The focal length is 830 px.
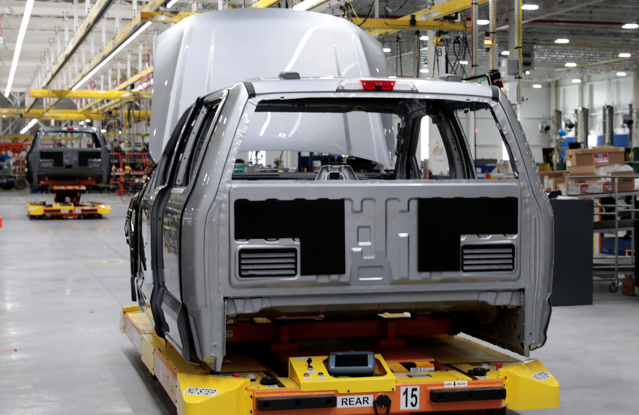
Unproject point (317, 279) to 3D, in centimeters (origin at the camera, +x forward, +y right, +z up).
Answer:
(384, -1, -33)

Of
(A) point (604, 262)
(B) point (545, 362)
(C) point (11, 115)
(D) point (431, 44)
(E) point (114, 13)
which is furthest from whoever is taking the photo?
(C) point (11, 115)

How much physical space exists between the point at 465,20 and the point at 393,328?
31.9ft

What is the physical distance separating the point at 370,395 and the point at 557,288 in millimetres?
4778

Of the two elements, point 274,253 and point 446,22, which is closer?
point 274,253

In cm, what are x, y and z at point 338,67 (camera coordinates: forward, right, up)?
(619, 14, 104)

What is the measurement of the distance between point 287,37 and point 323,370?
10.3ft

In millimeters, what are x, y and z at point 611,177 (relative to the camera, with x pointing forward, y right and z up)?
(8997, 3169, 326)

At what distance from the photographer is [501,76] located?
25.3ft

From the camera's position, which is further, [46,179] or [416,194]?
[46,179]

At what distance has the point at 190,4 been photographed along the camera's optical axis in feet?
63.4

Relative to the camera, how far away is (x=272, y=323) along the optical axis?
462cm

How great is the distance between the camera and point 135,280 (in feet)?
19.4

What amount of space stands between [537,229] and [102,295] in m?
6.05

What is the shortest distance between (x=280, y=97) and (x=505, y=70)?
4576 mm

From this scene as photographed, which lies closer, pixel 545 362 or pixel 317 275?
pixel 317 275

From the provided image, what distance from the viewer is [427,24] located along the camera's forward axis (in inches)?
520

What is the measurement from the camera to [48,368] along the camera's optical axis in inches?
224

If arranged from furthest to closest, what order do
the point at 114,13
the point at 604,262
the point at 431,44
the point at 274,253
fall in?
1. the point at 114,13
2. the point at 431,44
3. the point at 604,262
4. the point at 274,253

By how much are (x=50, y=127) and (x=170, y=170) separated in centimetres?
2091

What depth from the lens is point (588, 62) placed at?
38.2 meters

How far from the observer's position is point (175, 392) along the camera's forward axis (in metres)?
4.01

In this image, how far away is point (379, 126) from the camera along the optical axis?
604cm
